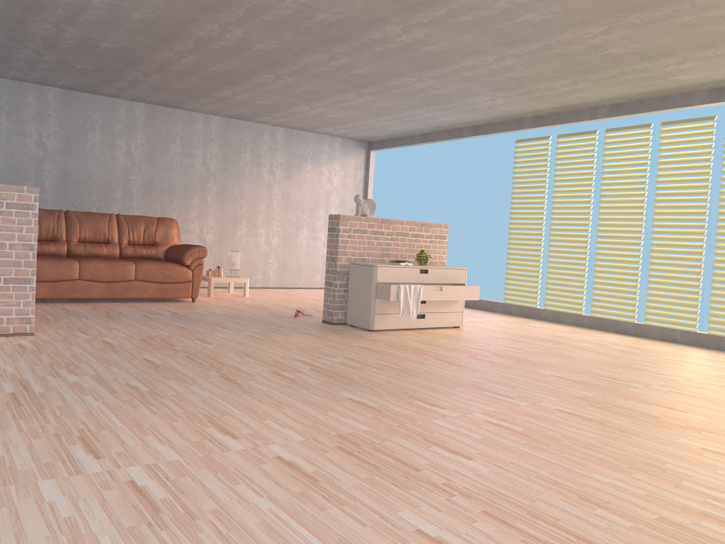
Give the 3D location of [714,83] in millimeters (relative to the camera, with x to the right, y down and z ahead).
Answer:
(3247, -1743, 5799)

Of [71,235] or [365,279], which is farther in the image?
[71,235]

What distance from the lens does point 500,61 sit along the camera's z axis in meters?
5.53

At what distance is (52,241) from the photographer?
22.8ft

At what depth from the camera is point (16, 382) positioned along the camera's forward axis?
317cm

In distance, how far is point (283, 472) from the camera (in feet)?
7.16

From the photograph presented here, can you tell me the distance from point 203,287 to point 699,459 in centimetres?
743

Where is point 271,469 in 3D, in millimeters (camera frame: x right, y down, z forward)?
(-320, 694, 2210)

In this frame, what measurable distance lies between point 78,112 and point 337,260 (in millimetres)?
4294

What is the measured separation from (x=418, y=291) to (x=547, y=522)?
3827 mm

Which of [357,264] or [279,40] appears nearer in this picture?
[279,40]

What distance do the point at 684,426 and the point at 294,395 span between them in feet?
6.42

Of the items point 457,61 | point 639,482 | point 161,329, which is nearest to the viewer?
point 639,482

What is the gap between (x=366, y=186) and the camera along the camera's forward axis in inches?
415

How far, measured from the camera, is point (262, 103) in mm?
7935

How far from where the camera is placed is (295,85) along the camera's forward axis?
6861 mm

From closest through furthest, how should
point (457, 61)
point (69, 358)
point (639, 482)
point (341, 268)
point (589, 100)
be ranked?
point (639, 482) < point (69, 358) < point (457, 61) < point (341, 268) < point (589, 100)

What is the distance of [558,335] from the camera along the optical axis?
6268 millimetres

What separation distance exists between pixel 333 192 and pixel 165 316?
487 cm

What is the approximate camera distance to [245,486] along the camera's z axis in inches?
80.5

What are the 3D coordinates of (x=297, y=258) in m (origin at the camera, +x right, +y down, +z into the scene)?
(-1.03, -0.21, 9.91)

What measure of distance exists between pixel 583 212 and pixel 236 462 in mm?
5899

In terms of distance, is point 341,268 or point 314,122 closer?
point 341,268
